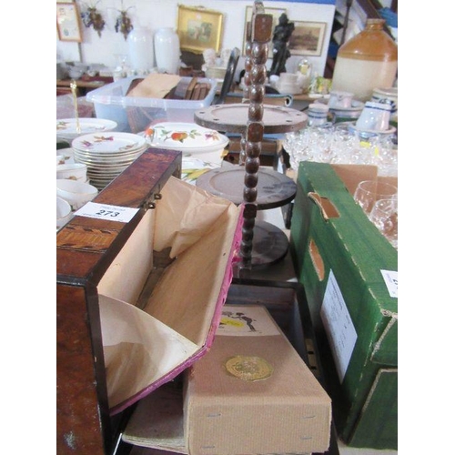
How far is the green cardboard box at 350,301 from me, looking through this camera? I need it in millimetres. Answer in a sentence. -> From where the picture was taken, the green cardboard box at 350,301 is about 657 millimetres away.
